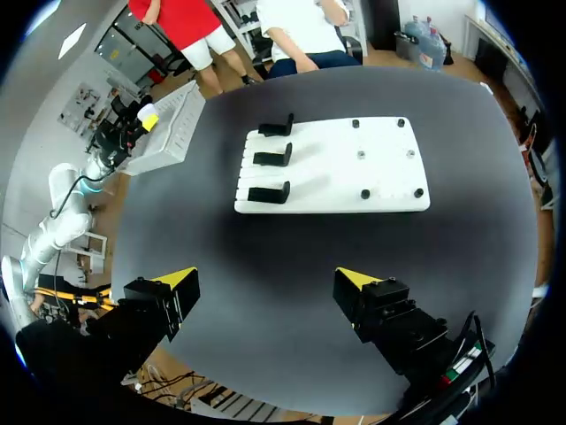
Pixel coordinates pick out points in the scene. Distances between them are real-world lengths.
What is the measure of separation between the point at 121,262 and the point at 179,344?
13.04 inches

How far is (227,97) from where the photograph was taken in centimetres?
43.2

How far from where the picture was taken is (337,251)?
0.747ft

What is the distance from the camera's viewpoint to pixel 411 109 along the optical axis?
23.5cm

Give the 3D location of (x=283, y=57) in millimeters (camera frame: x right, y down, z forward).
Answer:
(56, -770, 748)

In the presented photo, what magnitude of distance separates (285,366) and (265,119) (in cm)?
43.6

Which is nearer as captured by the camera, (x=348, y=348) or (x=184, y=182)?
(x=348, y=348)

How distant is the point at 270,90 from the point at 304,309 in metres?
0.436

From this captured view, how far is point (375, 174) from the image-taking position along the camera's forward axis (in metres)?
0.230

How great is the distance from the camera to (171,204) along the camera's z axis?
14.96 inches

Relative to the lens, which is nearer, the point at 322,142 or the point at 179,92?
the point at 322,142

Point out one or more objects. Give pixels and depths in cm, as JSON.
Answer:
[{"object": "flat white board", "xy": [336, 181], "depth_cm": 25.0}]

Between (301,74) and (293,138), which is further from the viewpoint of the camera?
(301,74)

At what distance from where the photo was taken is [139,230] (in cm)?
40.9

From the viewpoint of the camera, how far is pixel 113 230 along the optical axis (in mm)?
1858

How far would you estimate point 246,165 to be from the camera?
0.317m

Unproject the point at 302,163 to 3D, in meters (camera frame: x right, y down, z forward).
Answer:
(0.046, -0.066, 0.278)

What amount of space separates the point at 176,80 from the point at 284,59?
3.121 meters
